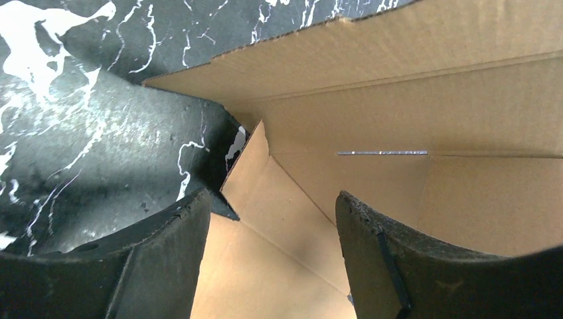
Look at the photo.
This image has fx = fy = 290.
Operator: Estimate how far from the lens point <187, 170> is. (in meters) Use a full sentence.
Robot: From the viewpoint of this photo, point <187, 170> is 0.183 meters away.
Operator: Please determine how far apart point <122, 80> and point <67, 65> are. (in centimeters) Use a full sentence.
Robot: Point <122, 80> and point <67, 65> are 2.4 centimeters apart.
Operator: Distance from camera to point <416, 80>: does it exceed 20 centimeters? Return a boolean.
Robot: false
